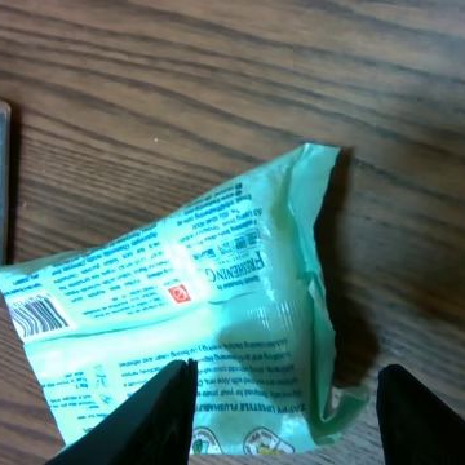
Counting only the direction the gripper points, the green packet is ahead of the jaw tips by 0.02 m.
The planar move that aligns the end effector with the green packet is 0.02 m to the left and 0.01 m up.
